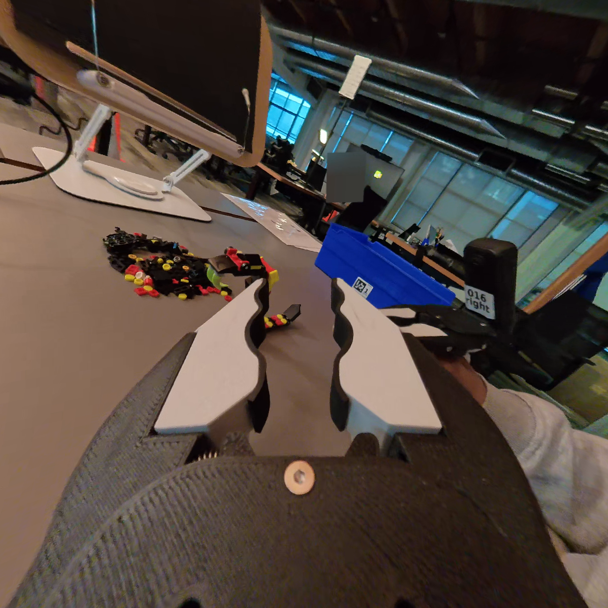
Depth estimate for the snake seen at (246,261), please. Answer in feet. Approximately 0.7 ft.
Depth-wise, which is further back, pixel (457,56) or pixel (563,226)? Pixel (563,226).
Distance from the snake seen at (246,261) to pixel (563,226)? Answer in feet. Approximately 20.6 ft.
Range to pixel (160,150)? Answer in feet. Approximately 12.6 ft.
